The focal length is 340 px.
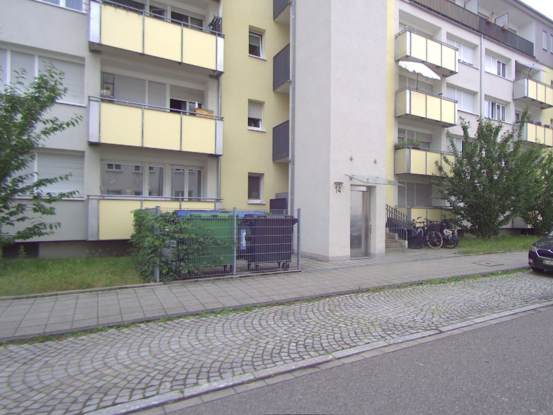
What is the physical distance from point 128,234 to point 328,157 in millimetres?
6451

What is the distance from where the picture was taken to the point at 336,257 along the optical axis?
1020 cm

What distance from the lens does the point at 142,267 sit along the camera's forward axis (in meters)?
7.17

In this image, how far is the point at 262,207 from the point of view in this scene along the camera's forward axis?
13582 mm

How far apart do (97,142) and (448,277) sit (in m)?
10.3

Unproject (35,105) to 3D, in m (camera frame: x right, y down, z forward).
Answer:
(-5.43, -2.21, 8.11)

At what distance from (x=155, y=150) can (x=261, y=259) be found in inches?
238

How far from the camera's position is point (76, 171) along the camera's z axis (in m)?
11.0

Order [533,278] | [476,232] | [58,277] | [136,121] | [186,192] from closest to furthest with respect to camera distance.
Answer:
[58,277] → [533,278] → [136,121] → [186,192] → [476,232]

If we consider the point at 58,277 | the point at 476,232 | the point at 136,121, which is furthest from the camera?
the point at 476,232

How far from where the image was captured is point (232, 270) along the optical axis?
765cm

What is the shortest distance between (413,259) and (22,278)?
9.71 m

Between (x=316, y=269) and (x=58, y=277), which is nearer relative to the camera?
(x=58, y=277)

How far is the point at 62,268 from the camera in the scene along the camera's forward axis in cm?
759

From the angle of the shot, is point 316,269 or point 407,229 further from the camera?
point 407,229

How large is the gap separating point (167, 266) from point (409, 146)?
15.2 metres

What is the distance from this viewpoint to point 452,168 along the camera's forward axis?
51.0 feet

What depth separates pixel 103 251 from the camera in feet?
36.9

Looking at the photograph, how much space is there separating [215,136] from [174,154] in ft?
5.04

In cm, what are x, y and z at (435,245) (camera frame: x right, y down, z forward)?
(637, 146, 1319)

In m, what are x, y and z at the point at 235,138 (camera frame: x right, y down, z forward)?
(-1.52, -2.52, 13.10)

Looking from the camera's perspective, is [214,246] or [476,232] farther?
[476,232]

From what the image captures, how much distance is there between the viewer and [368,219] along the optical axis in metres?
11.1
